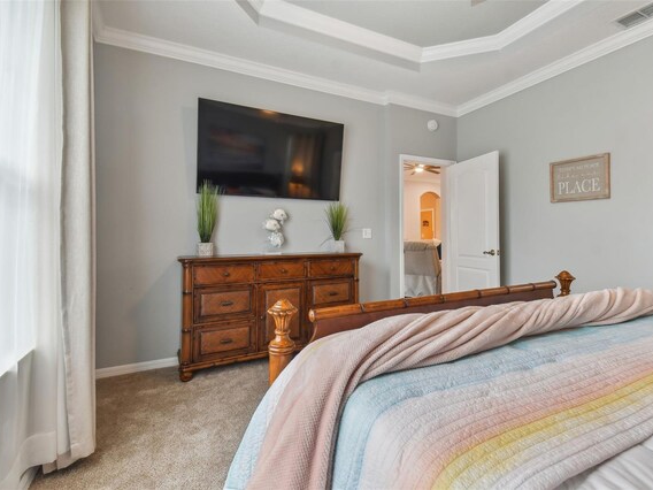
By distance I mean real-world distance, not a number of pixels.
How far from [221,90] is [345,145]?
4.37 feet

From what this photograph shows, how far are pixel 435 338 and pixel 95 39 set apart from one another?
10.8ft

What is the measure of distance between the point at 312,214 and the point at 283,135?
825mm

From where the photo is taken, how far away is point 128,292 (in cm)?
276

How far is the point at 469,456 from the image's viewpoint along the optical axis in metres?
0.62

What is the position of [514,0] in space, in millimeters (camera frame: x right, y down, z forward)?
(1419, -1841, 2424)

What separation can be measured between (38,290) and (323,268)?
1928 mm

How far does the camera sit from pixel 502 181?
3.59 m

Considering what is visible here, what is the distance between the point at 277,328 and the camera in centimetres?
122

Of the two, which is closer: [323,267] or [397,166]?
[323,267]

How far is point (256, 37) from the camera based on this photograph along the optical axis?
2.74m

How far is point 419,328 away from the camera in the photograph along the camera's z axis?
1129mm

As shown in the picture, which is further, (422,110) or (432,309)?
(422,110)

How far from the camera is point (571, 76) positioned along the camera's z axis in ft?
9.64

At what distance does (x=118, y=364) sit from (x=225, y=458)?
1.59 m

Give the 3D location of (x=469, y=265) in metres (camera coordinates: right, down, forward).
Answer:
(1.65, 0.23, 3.72)

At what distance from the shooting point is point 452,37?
9.55ft

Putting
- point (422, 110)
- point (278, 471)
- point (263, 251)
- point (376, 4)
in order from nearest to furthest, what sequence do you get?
point (278, 471) → point (376, 4) → point (263, 251) → point (422, 110)

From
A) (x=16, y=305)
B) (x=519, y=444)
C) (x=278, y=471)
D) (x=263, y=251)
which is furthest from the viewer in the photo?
(x=263, y=251)

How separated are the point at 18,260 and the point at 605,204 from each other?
392 cm

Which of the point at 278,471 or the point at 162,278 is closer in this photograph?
the point at 278,471

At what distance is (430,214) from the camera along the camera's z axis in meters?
8.87

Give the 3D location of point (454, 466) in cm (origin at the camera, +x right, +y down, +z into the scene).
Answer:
(24, 41, 60)
